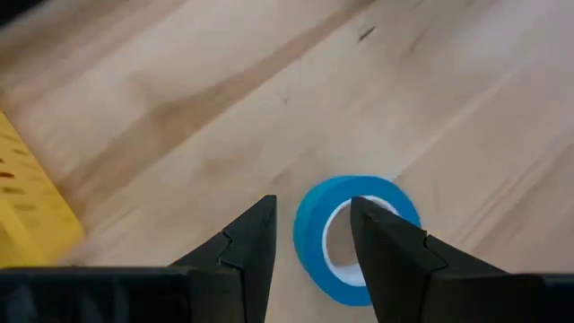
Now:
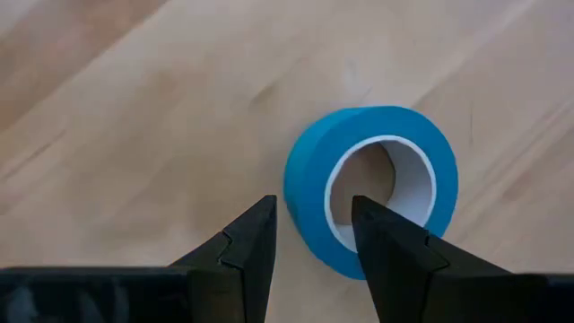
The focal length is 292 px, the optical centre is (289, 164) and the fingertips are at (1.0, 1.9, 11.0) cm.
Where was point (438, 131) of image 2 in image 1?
[406, 197]
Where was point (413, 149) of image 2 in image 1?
[388, 207]
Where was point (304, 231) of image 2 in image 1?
[308, 268]
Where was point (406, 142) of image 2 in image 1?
[382, 201]
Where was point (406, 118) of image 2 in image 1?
[383, 185]
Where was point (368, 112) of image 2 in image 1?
[356, 179]
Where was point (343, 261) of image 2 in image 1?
[342, 293]
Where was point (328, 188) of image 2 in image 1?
[325, 233]
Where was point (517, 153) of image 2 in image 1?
[479, 217]
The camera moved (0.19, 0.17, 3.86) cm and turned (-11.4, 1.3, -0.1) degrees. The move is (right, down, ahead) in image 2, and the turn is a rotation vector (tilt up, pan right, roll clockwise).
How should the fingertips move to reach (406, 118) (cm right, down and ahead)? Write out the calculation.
Match in image 1: (383, 185)
Lens distortion: small
Corrected for the turn = (383, 185) rotated by (11.4, -1.3, 0.1) degrees = (376, 127)
Shift in x = 376 - 406 = -30 px
Pixels from centre = 376 - 289 = 87 px
Depth = (focal length * move right - pixels from centre * move ahead) / shift = (292 * 0.19 - 87 * 3.86) / (-30) = (55.48 - 335.82) / (-30) = -280.34 / (-30) = 9.3 cm
Right of the camera = (x - centre x) * depth / focal length = (406 - 289) * 9.3 / 292 = 3.7 cm
Down from the camera = (y - centre y) * depth / focal length = (118 - 164) * 9.3 / 292 = -1.5 cm
From the fingertips = (right, down, depth) - fingertips = (3.7, -1.5, 9.3) - (1.0, 1.9, 11.0) = (2.7, -3.4, -1.7) cm
Between the fingers? no
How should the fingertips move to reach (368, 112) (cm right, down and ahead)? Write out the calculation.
Match in image 1: (356, 179)
Lens distortion: small
Corrected for the turn = (356, 179) rotated by (11.4, -1.3, 0.1) degrees = (350, 121)
Shift in x = 350 - 368 = -18 px
Pixels from centre = 350 - 289 = 61 px
Depth = (focal length * move right - pixels from centre * move ahead) / shift = (292 * 0.19 - 61 * 3.86) / (-18) = (55.48 - 235.46) / (-18) = -179.98 / (-18) = 10.0 cm
Right of the camera = (x - centre x) * depth / focal length = (368 - 289) * 10.0 / 292 = 2.7 cm
Down from the camera = (y - centre y) * depth / focal length = (112 - 164) * 10.0 / 292 = -1.8 cm
From the fingertips = (right, down, depth) - fingertips = (2.7, -1.8, 10.0) - (1.0, 1.9, 11.0) = (1.7, -3.7, -1.0) cm
Between the fingers? no
